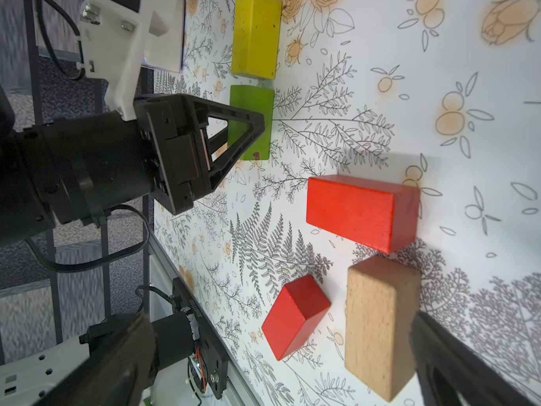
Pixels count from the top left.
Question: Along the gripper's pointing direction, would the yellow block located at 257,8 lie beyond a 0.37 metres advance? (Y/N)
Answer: N

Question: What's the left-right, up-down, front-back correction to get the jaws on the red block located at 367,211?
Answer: right: 0.046 metres, up: 0.010 metres and forward: 0.055 metres

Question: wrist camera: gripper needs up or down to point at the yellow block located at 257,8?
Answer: up

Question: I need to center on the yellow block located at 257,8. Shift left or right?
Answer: left

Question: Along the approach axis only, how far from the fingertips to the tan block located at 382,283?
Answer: approx. 0.036 metres

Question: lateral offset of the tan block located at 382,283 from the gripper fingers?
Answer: right: 0.053 metres

